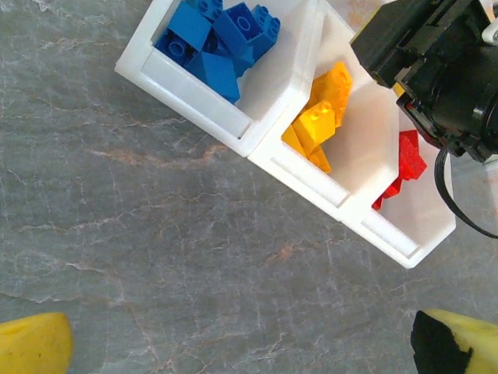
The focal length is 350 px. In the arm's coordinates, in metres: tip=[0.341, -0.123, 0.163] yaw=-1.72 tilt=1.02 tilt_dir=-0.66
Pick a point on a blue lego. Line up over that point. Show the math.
Blue lego: pixel (214, 70)
Going straight down, the gripper lands at: (83, 336)
Error right in the picture: about 0.062 m
Error up in the picture: about 0.205 m
Picture right, in the arm's axes = (cos(yaw), sin(yaw)) = (cos(-1.72), sin(-1.72)) = (-0.149, -0.989)
Picture up, in the arm's axes = (-sin(yaw), cos(yaw)) = (0.989, -0.149)
Move = error right * picture right + error up * picture up = 0.062 * (-0.149, -0.989) + 0.205 * (0.989, -0.149) = (0.194, -0.092) m
Goal = tip + move = (0.341, -0.123) + (0.194, -0.092) = (0.535, -0.215) m
Length of the move = sqrt(0.194^2 + (-0.092)^2) = 0.215 m
Lined up already (within 0.02 m)? 0.215 >= 0.02, so no
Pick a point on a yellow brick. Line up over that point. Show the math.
Yellow brick: pixel (315, 126)
Going straight down, the gripper lands at: (83, 336)
Error right in the picture: about 0.167 m
Error up in the picture: about 0.185 m
Picture right, in the arm's axes = (cos(yaw), sin(yaw)) = (cos(-1.72), sin(-1.72)) = (-0.149, -0.989)
Picture up, in the arm's axes = (-sin(yaw), cos(yaw)) = (0.989, -0.149)
Move = error right * picture right + error up * picture up = 0.167 * (-0.149, -0.989) + 0.185 * (0.989, -0.149) = (0.158, -0.193) m
Goal = tip + move = (0.341, -0.123) + (0.158, -0.193) = (0.499, -0.316) m
Length of the move = sqrt(0.158^2 + (-0.193)^2) = 0.249 m
Lined up already (within 0.02 m)? 0.249 >= 0.02, so no
